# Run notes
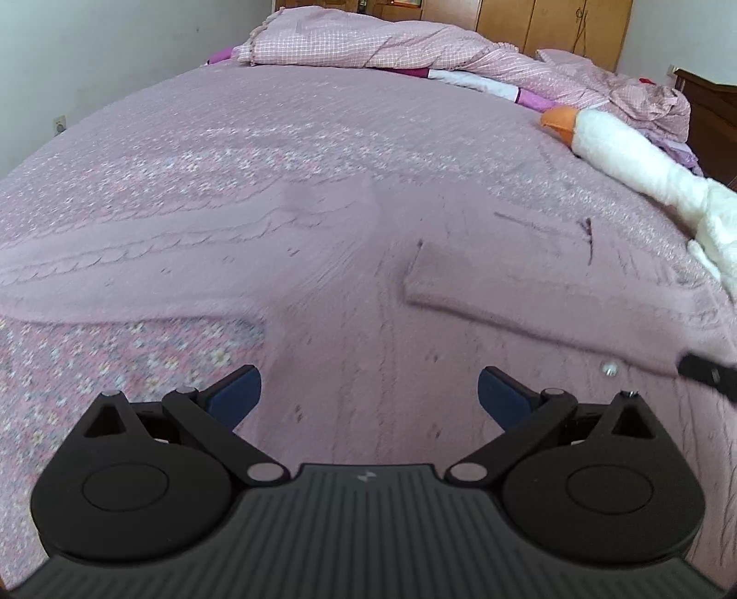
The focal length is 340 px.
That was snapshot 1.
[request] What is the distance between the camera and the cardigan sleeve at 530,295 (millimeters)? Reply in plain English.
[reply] The image puts the cardigan sleeve at 530,295 at a depth of 254 millimeters.
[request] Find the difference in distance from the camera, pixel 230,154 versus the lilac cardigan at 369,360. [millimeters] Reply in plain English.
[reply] From the camera, pixel 230,154 is more distant than the lilac cardigan at 369,360 by 160 millimeters.
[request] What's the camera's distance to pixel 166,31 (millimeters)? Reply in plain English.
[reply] The distance from the camera to pixel 166,31 comes out to 1435 millimeters.
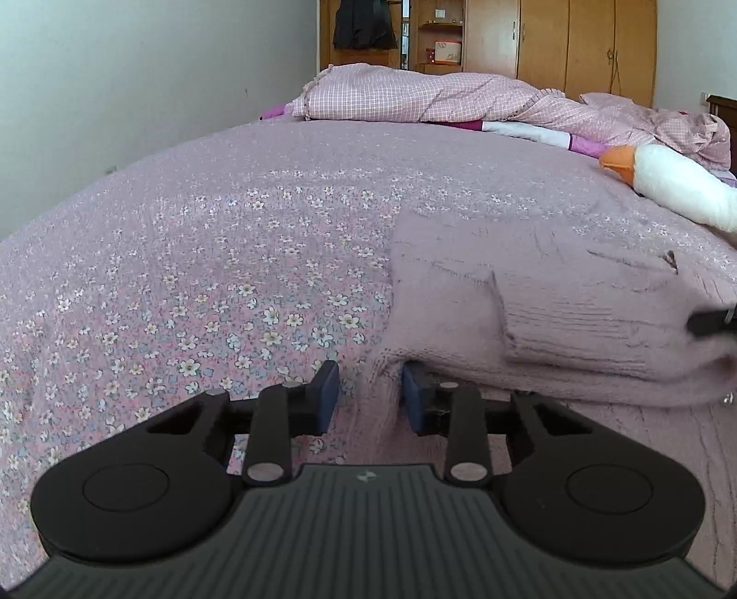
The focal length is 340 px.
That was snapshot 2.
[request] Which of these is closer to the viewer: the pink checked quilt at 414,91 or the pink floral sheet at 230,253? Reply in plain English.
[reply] Comparing the pink checked quilt at 414,91 with the pink floral sheet at 230,253, the nearer to the camera is the pink floral sheet.
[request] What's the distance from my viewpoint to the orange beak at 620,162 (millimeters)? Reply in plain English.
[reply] The orange beak at 620,162 sits 535 millimeters from the camera.
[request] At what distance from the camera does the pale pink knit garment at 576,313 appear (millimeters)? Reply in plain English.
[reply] Looking through the camera, the pale pink knit garment at 576,313 is about 187 millimeters away.
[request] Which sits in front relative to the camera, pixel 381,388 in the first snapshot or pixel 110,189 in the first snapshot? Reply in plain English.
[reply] Comparing pixel 381,388 in the first snapshot and pixel 110,189 in the first snapshot, the smaller distance from the camera belongs to pixel 381,388 in the first snapshot.
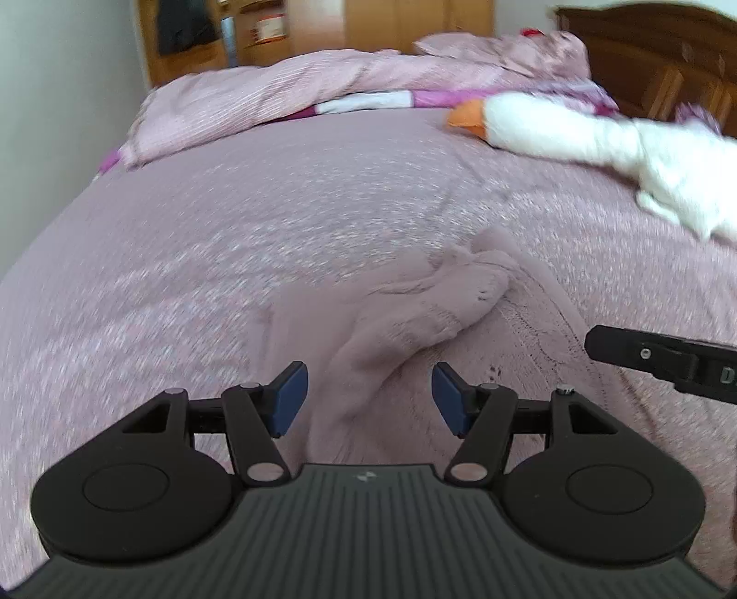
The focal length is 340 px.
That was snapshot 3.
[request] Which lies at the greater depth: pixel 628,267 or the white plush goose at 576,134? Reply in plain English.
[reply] Checking pixel 628,267 against the white plush goose at 576,134, the farther from the camera turns out to be the white plush goose at 576,134.
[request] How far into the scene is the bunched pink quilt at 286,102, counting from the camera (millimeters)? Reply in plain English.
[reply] The range from the camera to the bunched pink quilt at 286,102 is 860 millimeters.
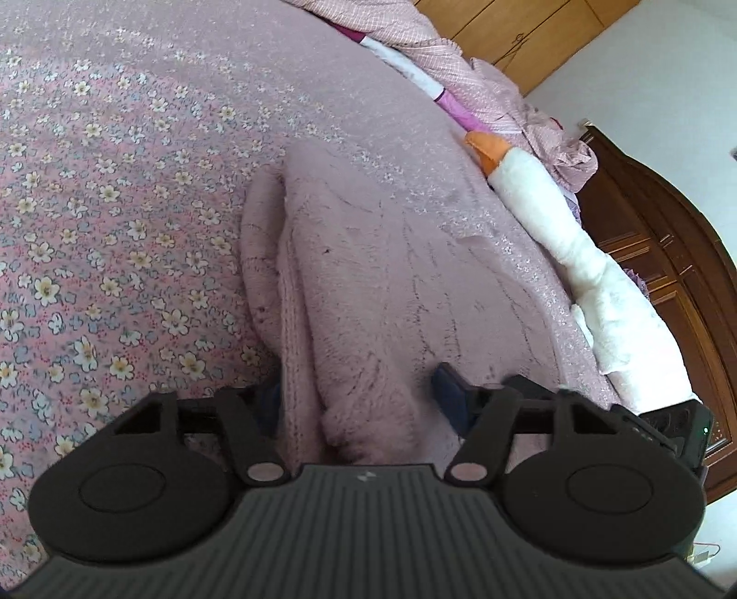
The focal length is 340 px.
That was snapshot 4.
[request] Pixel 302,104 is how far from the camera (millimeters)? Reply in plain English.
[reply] Pixel 302,104 is at a depth of 308 millimeters.
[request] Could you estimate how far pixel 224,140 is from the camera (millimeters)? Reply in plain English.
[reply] Pixel 224,140 sits 204 millimeters from the camera.
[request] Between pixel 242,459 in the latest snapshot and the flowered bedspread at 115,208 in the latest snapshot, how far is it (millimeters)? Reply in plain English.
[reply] The estimated distance from pixel 242,459 in the latest snapshot to the flowered bedspread at 115,208 in the latest snapshot is 140 millimeters.
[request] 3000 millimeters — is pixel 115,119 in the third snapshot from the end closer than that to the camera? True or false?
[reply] True.
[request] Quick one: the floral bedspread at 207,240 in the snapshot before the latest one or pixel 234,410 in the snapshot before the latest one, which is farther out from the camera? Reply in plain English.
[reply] Comparing the floral bedspread at 207,240 in the snapshot before the latest one and pixel 234,410 in the snapshot before the latest one, the more distant object is the floral bedspread at 207,240 in the snapshot before the latest one.
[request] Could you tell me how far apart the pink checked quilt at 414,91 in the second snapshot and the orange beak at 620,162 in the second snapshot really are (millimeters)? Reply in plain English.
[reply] The direct distance between the pink checked quilt at 414,91 in the second snapshot and the orange beak at 620,162 in the second snapshot works out to 617 millimeters.
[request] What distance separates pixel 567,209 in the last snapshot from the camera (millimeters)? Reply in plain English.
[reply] The range from the camera to pixel 567,209 in the last snapshot is 619 millimeters.
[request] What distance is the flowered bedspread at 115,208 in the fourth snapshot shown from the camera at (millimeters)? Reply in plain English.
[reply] The flowered bedspread at 115,208 in the fourth snapshot shown is at a depth of 130 millimeters.
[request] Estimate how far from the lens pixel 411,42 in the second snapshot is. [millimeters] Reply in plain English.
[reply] Judging by eye, pixel 411,42 in the second snapshot is 2577 millimeters from the camera.
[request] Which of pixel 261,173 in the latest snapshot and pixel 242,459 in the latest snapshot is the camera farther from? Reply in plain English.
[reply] Between pixel 261,173 in the latest snapshot and pixel 242,459 in the latest snapshot, the object deeper in the scene is pixel 261,173 in the latest snapshot.
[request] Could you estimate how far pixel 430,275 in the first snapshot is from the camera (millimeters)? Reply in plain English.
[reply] Pixel 430,275 in the first snapshot lies at roughly 254 millimeters from the camera.
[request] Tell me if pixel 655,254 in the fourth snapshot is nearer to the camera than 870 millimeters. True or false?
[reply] False.
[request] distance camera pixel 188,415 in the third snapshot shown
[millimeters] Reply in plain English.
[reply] In camera coordinates, pixel 188,415 in the third snapshot shown has a depth of 80 millimeters.
